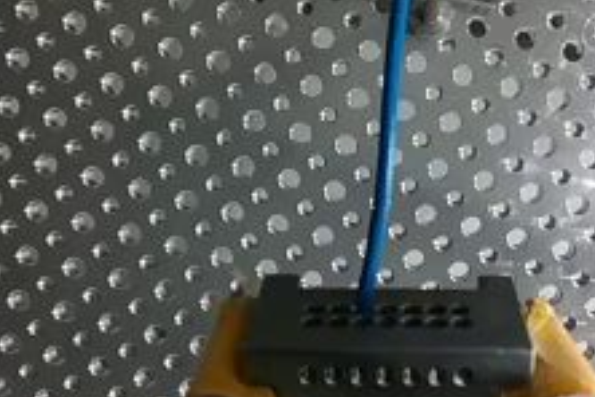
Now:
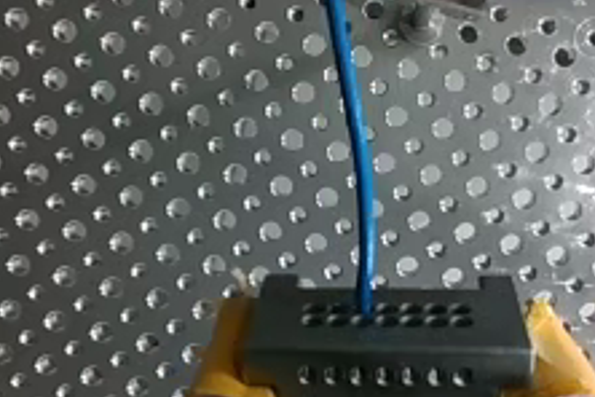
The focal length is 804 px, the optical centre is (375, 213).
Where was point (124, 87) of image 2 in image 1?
[133, 79]
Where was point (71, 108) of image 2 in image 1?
[80, 100]
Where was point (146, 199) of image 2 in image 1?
[154, 191]
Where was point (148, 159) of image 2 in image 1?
[157, 151]
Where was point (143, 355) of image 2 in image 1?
[150, 346]
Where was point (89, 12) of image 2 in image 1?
[99, 4]
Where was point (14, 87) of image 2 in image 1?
[24, 78]
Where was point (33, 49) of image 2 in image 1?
[43, 41]
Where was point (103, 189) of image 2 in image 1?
[111, 181]
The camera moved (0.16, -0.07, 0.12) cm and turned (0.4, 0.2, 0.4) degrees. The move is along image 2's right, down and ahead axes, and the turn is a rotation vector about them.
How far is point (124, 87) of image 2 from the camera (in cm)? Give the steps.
In image 1: (133, 79)
Lens distortion: small
Corrected for the turn = (133, 79) rotated by (-0.4, -0.2, -0.4) degrees = (129, 86)
Disparity in x = 129 - 124 = 5 px, too small to triangulate
Depth ≈ 33.2 cm
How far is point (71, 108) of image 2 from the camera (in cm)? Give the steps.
In image 1: (80, 100)
Lens distortion: small
Corrected for the turn = (80, 100) rotated by (-0.4, -0.2, -0.4) degrees = (76, 108)
Disparity in x = 76 - 71 = 5 px, too small to triangulate
Depth ≈ 33.4 cm
